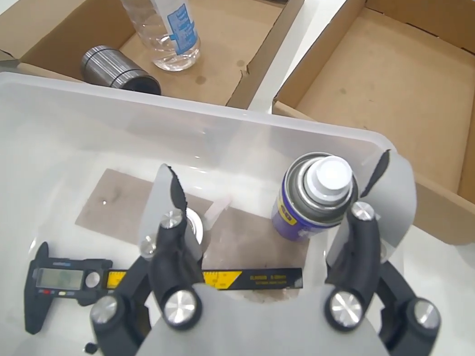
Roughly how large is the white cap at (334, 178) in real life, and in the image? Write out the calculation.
True size ≈ 2.5 cm
Endpoints: (305, 186), (352, 174)
Size in pixels = √((352 − 305)² + (186 − 174)²) = 49 px
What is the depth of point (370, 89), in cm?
27.7
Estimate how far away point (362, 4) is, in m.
0.332
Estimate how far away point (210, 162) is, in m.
0.211
